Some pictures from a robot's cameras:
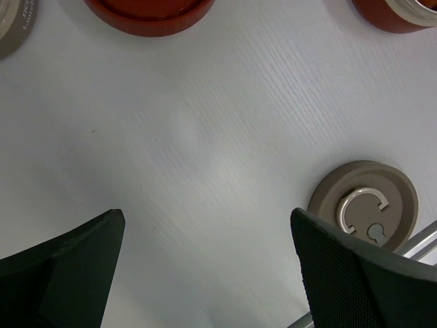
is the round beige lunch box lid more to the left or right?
Right.
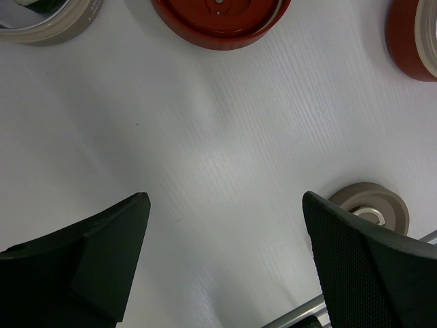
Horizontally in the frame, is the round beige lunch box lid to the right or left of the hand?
Right.
